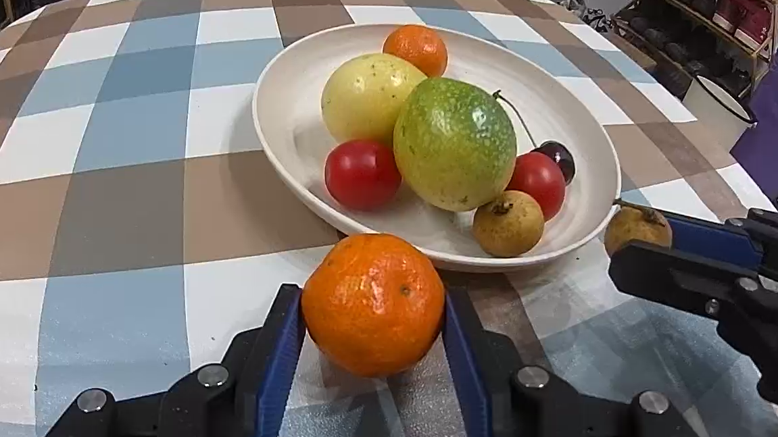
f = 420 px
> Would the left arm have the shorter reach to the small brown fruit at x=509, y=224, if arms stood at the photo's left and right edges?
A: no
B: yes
A: no
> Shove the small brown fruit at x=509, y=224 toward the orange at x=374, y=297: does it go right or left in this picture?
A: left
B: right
A: left
